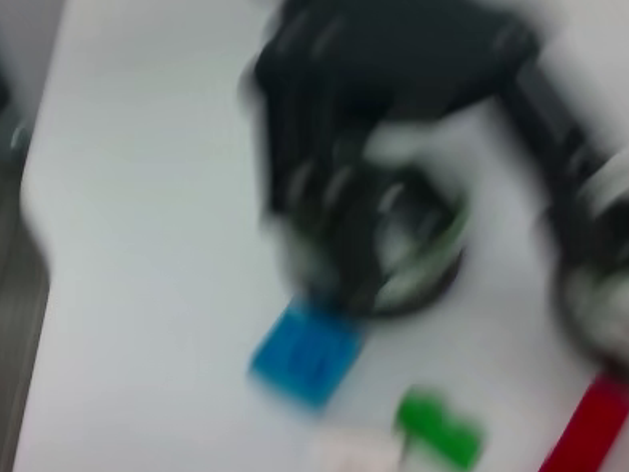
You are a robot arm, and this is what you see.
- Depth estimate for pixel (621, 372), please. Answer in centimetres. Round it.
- approximately 36 centimetres
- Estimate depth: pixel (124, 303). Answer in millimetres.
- approximately 405 millimetres
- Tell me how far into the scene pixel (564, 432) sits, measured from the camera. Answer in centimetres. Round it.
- approximately 35 centimetres
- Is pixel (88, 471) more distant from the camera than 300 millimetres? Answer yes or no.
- yes
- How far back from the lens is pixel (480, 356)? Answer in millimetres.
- approximately 378 millimetres
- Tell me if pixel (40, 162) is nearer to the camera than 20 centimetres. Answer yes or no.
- no
